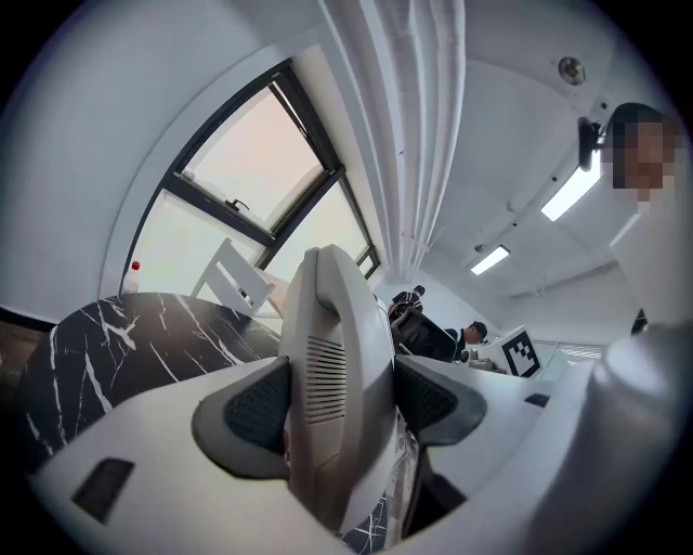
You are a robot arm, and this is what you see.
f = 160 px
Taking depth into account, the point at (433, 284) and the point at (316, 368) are 461.3 centimetres apart.
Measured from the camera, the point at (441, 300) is 389.2 centimetres away.
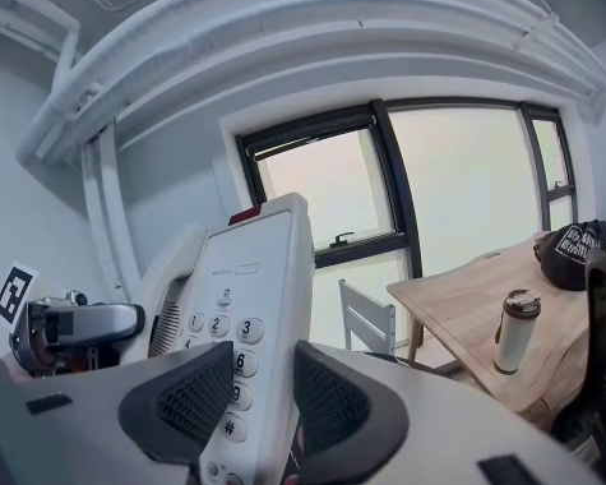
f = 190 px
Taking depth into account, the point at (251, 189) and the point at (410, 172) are 104.3 centimetres apart.
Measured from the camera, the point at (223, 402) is 8.6 centimetres away.
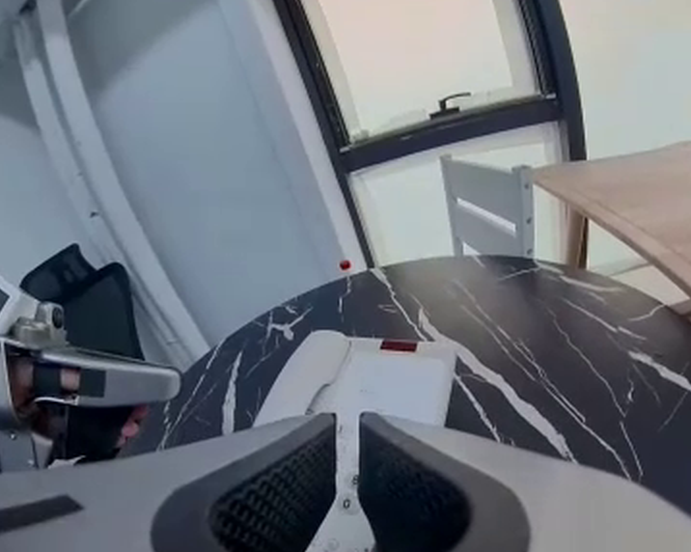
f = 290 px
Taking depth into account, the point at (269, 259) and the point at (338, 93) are 70.2 centimetres apart.
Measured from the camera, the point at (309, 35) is 90.8 centimetres away.
